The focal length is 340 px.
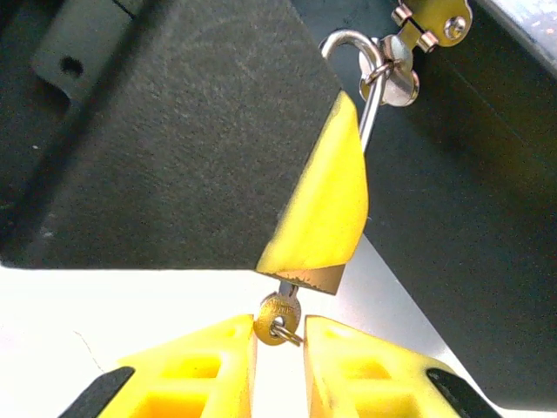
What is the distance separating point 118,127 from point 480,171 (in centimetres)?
10.6

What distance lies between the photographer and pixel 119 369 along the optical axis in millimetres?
63

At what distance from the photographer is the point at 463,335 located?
0.164m

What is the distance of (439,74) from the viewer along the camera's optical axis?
101 mm

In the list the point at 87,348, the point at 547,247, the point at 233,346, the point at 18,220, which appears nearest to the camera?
the point at 18,220

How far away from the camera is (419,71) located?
107 mm

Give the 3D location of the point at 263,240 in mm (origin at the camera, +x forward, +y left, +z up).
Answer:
(57, 2, -5)

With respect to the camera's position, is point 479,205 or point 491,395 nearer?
point 479,205

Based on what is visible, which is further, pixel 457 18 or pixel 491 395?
pixel 491 395

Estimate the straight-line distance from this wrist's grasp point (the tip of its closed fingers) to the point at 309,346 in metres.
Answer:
0.020

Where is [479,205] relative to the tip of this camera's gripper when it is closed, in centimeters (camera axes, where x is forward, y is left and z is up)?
(2.1, -6.8, 3.5)

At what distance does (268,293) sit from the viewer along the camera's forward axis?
0.580ft

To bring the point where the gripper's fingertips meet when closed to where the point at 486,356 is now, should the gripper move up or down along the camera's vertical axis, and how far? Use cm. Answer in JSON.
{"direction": "down", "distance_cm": 3.5}

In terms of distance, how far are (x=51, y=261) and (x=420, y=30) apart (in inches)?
4.21

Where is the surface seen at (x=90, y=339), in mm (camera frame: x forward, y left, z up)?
(161, 88, -62)

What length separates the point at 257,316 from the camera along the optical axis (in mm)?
89

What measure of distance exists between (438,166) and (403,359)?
0.254ft

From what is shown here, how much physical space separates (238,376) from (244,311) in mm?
113

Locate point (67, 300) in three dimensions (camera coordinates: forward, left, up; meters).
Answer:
(0.166, 0.103, -0.045)

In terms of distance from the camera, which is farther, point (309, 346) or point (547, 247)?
point (547, 247)

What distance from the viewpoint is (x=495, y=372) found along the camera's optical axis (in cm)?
15.7

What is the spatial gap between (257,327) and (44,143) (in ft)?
0.206

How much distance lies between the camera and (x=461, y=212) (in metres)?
0.123

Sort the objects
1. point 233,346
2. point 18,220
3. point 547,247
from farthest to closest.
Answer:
point 547,247
point 233,346
point 18,220

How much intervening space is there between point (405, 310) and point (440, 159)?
0.314 ft

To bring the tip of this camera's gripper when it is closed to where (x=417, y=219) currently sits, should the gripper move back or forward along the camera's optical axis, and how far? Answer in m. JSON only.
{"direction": "forward", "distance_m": 0.052}

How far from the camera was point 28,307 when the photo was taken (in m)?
0.163
